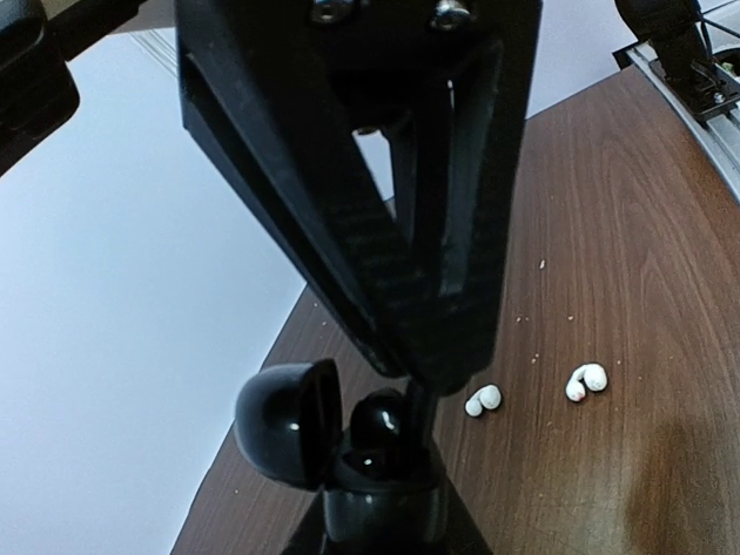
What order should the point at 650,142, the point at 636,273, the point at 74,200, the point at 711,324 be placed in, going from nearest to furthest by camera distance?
the point at 711,324 → the point at 636,273 → the point at 650,142 → the point at 74,200

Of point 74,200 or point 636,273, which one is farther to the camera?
point 74,200

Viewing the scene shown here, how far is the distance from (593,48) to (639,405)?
1.867 ft

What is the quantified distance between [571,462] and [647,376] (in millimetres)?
71

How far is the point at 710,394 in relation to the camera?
6.07 inches

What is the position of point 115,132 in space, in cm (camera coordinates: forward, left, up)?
(63.6, 50.2, 28.9)

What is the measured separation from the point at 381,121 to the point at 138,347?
627 millimetres

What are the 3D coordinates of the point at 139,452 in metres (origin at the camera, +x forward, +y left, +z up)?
(0.504, 0.362, -0.269)

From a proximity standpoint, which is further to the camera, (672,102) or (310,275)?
(672,102)

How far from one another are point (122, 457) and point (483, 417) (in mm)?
540

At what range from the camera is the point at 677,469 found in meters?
0.144

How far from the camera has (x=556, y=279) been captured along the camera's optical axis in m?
0.311

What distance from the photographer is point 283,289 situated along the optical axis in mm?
793

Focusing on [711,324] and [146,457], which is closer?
[711,324]

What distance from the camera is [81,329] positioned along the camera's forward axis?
50.9 centimetres

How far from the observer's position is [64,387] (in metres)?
0.461

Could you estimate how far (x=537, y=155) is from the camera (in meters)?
0.483

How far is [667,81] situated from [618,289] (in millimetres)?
310

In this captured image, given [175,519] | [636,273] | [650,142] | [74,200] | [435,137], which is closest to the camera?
[435,137]

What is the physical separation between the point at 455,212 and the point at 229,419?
66.4 cm

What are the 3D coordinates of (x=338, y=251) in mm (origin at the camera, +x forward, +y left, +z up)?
(54, 4, 4)

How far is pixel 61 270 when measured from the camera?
510 mm

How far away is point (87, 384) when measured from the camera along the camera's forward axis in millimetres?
488
